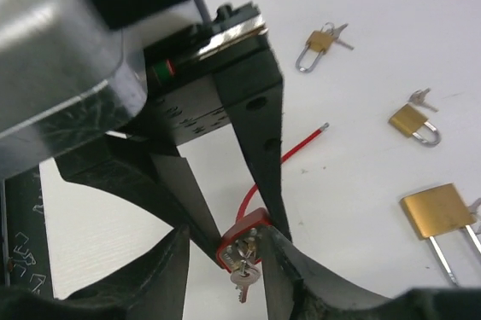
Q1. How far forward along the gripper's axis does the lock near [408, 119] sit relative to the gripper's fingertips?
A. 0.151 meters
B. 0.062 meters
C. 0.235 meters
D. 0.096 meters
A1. C

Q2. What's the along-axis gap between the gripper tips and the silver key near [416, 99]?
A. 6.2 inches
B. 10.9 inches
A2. B

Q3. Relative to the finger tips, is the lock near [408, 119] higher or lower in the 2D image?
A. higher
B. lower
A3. A

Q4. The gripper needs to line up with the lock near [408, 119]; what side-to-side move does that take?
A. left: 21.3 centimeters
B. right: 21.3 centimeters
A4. B

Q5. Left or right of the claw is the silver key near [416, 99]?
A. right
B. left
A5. A

